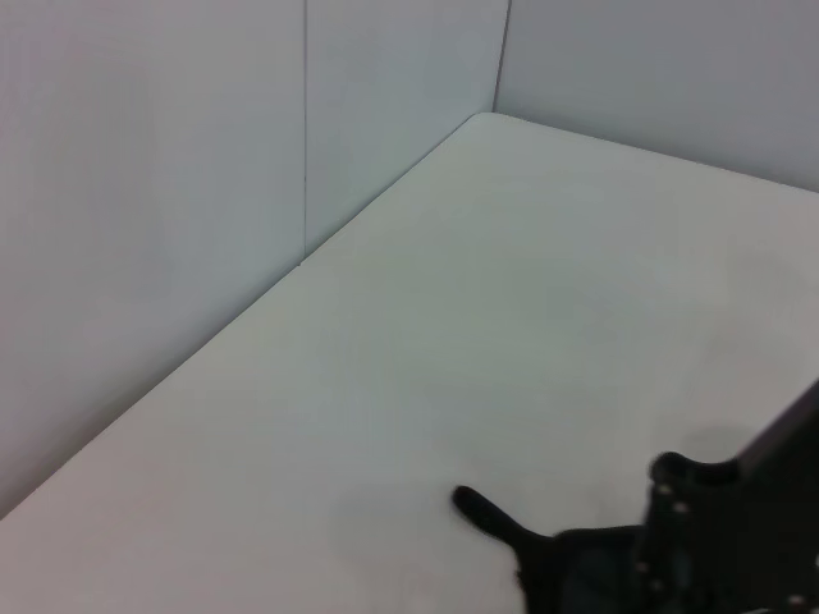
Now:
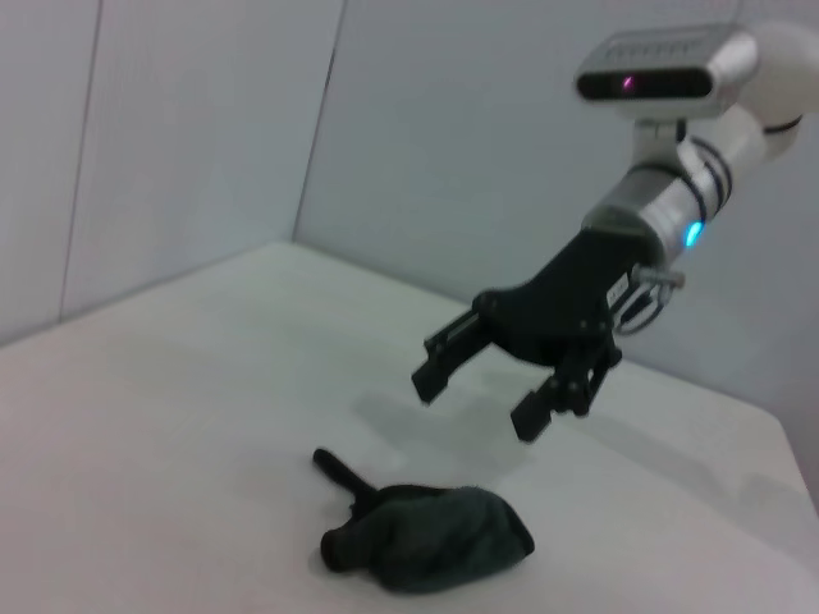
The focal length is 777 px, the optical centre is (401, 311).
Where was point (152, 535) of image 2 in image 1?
[441, 493]
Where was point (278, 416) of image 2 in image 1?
[525, 342]
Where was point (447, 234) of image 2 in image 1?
[670, 85]
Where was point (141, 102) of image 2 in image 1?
[351, 26]
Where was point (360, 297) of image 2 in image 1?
[577, 173]
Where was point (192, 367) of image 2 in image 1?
[432, 293]
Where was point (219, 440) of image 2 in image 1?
[476, 378]
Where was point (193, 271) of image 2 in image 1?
[407, 171]
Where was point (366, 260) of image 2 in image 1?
[576, 122]
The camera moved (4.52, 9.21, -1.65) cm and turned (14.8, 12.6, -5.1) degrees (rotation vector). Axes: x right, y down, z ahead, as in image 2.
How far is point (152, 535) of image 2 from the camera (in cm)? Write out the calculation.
Match in image 1: (441, 493)
Lens distortion: small
Without the rotation = (441, 493) rotated by (-14.8, -12.6, 5.1) degrees = (235, 725)
Shift in y = 725 - 535 = 190 px
Pixels from centre = 725 - 311 = 414 px
Depth = (focal length * move down - pixels from centre * move ahead) / shift = (777 * 9.21 - 414 * (-1.65)) / 190 = (7156.17 - (-683.1)) / 190 = 7839.27 / 190 = 41.3 cm
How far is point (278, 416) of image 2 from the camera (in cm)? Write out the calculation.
Match in image 1: (525, 342)
Lens distortion: small
Without the rotation = (525, 342) rotated by (-14.8, -12.6, 5.1) degrees = (341, 553)
Shift in y = 553 - 416 = 137 px
Pixels from centre = 553 - 311 = 242 px
Depth = (focal length * move down - pixels from centre * move ahead) / shift = (777 * 9.21 - 242 * (-1.65)) / 137 = (7156.17 - (-399.3)) / 137 = 7555.47 / 137 = 55.1 cm
